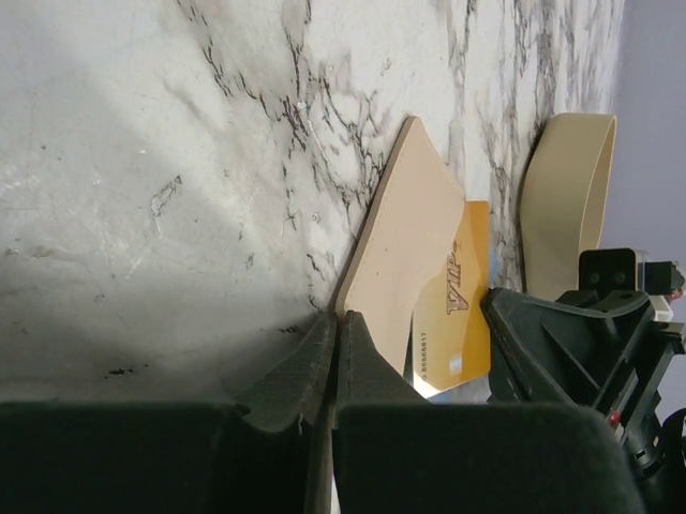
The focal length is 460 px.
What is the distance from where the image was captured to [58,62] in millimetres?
73

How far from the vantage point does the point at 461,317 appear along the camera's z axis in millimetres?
212

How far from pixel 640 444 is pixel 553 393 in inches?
3.38

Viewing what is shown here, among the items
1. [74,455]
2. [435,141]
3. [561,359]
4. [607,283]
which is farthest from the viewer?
[607,283]

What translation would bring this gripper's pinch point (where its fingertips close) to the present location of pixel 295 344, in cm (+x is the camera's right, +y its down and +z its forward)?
(-1.3, 0.6, -0.9)

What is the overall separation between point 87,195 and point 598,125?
1.041 ft

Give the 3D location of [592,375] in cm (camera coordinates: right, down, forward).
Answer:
(13.5, 6.4, 24.3)

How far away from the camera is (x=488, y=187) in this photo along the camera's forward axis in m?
0.257

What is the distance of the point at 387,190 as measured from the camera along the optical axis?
15.8 cm

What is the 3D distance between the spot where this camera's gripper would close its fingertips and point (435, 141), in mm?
88

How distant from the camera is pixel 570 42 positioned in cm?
34.0

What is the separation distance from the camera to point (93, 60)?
77 millimetres

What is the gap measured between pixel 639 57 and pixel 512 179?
45.5 cm

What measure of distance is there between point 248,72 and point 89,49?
0.034 metres

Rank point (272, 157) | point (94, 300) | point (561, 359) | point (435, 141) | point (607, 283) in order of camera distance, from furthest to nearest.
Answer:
point (607, 283) > point (561, 359) > point (435, 141) > point (272, 157) > point (94, 300)

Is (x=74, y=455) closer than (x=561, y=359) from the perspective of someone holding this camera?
Yes

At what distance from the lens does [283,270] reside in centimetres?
12.8

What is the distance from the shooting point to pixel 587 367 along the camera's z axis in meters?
0.247

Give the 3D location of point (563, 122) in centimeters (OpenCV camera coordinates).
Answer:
(15.3, -9.3, 31.5)

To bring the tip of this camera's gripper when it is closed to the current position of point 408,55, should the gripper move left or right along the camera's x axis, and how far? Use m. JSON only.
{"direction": "right", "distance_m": 0.023}

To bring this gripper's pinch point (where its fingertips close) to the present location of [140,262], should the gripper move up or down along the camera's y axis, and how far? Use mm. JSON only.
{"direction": "up", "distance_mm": 19}

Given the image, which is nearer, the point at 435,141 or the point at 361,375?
the point at 361,375

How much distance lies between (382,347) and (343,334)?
0.054 m

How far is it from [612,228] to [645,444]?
0.709 meters

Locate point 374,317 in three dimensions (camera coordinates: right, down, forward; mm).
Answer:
(11, 22, 165)

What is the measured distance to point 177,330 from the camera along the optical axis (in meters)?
0.103

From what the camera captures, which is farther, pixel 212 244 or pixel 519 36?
pixel 519 36
